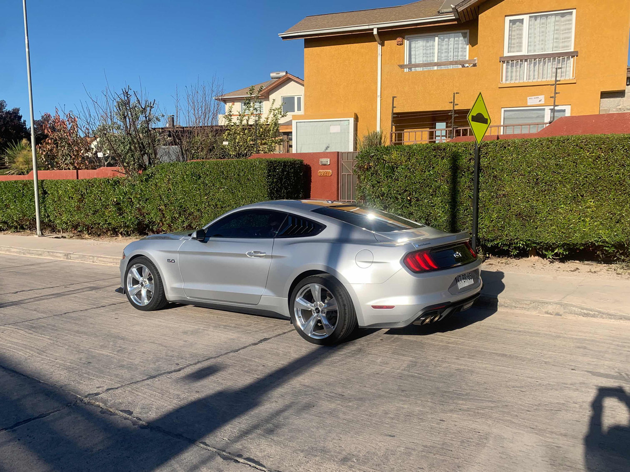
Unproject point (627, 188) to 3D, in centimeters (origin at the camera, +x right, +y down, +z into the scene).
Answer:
(522, -79, 873)

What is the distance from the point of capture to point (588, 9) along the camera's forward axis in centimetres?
1656

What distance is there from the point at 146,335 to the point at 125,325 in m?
0.60

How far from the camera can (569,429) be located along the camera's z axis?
3.65m

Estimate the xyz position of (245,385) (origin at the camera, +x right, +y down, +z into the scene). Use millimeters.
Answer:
(-604, 1306, 4562)

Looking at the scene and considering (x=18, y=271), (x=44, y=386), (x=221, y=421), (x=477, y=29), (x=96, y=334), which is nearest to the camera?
(x=221, y=421)

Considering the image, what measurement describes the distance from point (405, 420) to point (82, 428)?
7.73ft

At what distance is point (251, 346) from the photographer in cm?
566

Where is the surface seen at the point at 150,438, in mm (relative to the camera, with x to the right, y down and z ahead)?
(-1144, 1411, 3637)

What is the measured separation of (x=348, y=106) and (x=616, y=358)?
16858mm

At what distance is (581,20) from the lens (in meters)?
16.7

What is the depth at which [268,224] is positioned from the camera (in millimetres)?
6250

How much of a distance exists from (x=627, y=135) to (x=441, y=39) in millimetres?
12284

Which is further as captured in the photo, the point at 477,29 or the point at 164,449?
the point at 477,29

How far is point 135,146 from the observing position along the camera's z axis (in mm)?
17281

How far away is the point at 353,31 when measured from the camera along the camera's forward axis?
20094 mm

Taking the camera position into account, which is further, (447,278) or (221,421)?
(447,278)

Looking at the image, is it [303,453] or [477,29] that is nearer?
[303,453]

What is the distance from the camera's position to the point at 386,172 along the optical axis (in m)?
10.8

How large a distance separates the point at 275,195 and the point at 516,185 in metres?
6.02

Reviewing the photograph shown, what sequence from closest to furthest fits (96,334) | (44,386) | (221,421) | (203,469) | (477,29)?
(203,469) → (221,421) → (44,386) → (96,334) → (477,29)

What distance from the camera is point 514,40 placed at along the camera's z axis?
58.0ft

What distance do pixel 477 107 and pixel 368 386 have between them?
5960 mm
